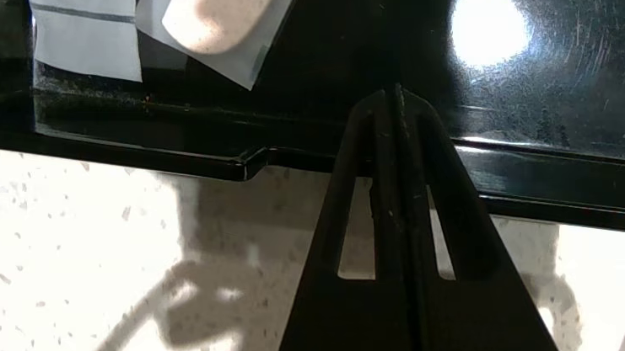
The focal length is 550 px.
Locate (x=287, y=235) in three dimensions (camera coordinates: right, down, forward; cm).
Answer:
(-0.8, 1.9, 17.8)

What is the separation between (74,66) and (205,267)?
75 millimetres

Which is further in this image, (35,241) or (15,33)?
(35,241)

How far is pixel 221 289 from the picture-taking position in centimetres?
18.6

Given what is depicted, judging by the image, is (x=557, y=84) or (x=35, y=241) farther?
(x=35, y=241)

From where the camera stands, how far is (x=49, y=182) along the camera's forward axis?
186mm

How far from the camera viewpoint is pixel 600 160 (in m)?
0.156

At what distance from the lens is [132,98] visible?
6.80 inches

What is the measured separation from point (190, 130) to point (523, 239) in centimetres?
10.5

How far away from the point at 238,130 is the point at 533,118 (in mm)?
86

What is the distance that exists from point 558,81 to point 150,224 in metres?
0.134

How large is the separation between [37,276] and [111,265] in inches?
1.08

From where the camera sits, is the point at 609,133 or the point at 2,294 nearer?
the point at 609,133

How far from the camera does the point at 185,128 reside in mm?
156

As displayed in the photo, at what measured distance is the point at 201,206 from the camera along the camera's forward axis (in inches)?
7.09

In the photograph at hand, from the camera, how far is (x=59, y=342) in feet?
0.657

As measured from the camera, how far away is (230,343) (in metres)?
0.190

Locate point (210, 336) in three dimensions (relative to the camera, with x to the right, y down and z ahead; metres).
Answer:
(-0.034, 0.053, 0.191)

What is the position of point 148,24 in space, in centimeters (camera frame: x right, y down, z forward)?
(-4.9, -4.5, 16.5)

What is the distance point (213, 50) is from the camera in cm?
16.4
